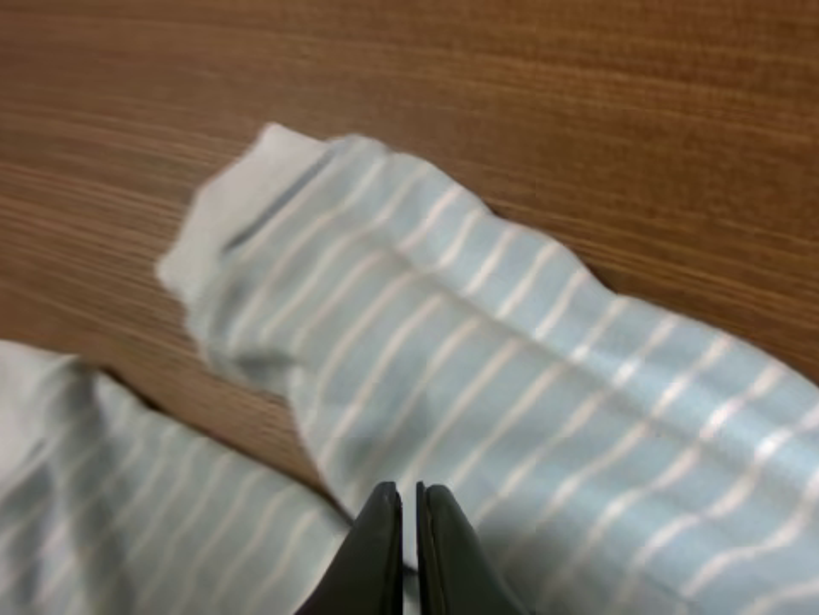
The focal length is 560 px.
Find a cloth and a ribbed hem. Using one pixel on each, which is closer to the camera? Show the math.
Cloth: at (674, 487), depth ≈ 11.3 cm
Ribbed hem: at (234, 197), depth ≈ 16.3 cm
Comparison: 11.3 < 16.3
Closer to the camera: cloth
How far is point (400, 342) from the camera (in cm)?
13.5
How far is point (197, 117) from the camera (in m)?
0.188
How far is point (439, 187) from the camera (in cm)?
14.5
